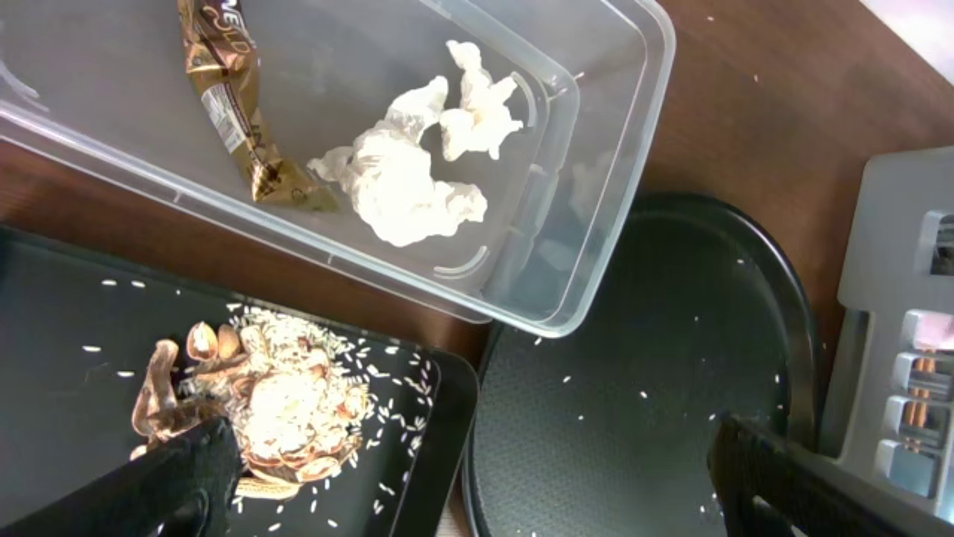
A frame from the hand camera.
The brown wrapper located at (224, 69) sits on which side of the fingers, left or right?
left
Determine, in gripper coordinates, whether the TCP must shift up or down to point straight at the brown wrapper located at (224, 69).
up
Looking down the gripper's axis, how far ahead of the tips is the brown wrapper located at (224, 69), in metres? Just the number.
0.181
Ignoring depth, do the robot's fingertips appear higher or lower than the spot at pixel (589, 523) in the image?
higher
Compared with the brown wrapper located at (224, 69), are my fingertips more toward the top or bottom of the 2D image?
bottom
